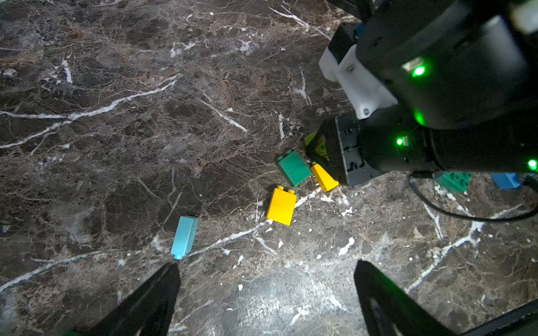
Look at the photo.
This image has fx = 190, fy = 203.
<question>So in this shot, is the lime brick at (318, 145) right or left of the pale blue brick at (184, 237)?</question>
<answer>Right</answer>
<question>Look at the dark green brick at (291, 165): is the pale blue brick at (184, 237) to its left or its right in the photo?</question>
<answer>Left</answer>
